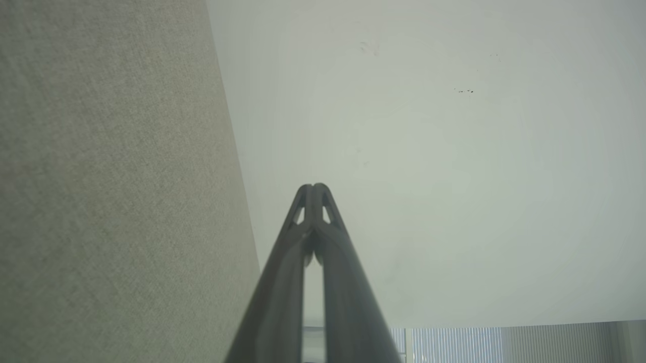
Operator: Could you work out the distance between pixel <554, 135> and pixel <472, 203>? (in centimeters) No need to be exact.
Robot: The vector from pixel <554, 135> to pixel <472, 203> has a length of 28 centimeters.
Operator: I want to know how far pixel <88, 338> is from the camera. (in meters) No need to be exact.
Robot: The distance between the lens and pixel <88, 338> is 0.14 meters.
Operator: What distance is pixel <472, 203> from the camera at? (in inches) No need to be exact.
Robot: Looking through the camera, pixel <472, 203> is about 30 inches away.
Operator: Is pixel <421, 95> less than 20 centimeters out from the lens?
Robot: No
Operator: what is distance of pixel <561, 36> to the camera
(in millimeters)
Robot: Seen from the camera, pixel <561, 36> lies at a depth of 513 millimeters.
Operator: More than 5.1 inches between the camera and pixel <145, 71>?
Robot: Yes
